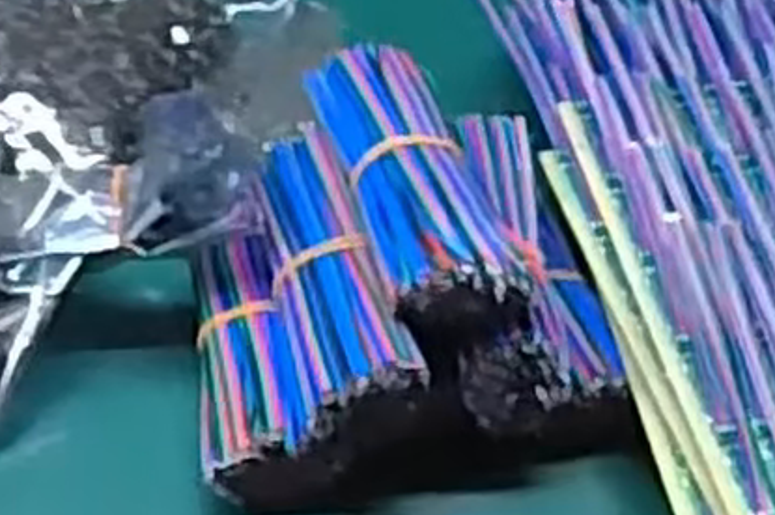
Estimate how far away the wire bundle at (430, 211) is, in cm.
43.0
